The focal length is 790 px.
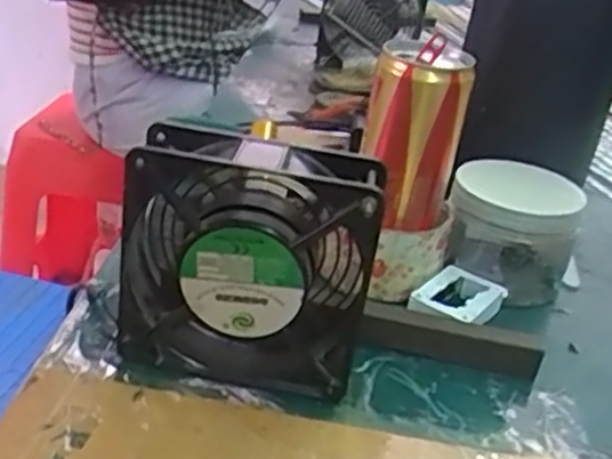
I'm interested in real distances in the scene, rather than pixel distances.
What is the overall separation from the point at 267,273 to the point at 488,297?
0.17 meters

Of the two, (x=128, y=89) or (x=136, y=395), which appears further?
(x=128, y=89)

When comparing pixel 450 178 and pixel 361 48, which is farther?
pixel 361 48

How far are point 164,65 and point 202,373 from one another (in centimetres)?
91.3

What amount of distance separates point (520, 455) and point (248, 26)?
1102mm

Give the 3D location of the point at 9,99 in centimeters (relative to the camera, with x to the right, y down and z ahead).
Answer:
(-74.4, -32.6, 195.3)

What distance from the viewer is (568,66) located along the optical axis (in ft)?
1.81

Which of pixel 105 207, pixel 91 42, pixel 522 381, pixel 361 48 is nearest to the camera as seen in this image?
pixel 522 381

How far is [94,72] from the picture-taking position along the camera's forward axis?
1.24 metres

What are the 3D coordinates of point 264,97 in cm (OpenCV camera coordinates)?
(-4.4, -13.8, 82.7)

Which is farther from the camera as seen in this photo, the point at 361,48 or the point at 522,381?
the point at 361,48

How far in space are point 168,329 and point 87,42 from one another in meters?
0.94

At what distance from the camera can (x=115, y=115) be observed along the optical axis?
130.2 cm

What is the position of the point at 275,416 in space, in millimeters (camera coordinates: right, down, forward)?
(-15, 91, 383)

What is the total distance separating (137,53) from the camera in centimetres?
120.8

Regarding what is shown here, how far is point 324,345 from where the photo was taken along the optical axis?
40.1 centimetres

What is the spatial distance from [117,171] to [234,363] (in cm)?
94.9

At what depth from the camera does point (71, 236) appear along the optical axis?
1648 millimetres

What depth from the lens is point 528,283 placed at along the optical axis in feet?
1.77

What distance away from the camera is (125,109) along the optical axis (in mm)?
1278

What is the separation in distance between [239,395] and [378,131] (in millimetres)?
175

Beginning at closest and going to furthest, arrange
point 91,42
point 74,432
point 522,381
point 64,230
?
point 74,432, point 522,381, point 91,42, point 64,230

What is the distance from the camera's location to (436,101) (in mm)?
453
